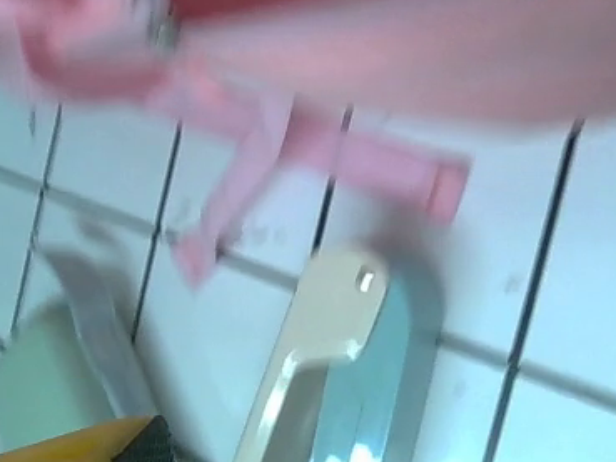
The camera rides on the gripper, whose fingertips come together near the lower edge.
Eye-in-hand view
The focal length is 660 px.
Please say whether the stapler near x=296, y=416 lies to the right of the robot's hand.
No
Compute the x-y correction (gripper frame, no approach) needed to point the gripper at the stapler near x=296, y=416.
Left by 1.5 in / down by 4.6 in.
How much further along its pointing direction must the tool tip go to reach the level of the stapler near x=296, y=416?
Roughly 5.0 in.
